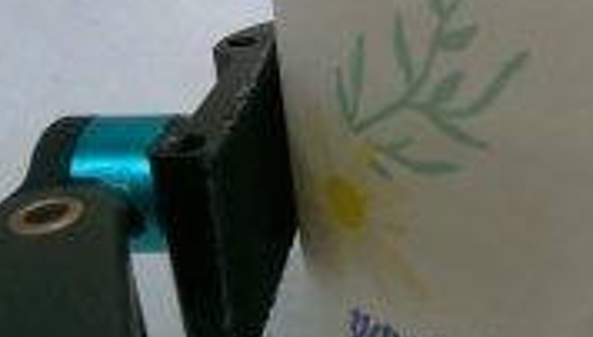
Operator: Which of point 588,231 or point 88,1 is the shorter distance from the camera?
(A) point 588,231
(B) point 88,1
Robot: A
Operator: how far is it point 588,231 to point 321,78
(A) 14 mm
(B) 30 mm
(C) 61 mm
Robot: B
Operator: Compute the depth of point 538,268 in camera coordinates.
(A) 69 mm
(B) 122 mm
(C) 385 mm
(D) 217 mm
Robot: A
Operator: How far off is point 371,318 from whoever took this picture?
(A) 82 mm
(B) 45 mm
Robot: A
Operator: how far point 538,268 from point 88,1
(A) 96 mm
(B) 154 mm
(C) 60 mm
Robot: B
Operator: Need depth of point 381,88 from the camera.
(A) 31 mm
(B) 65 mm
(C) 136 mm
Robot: B
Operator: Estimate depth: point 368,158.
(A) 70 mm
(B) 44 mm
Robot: A
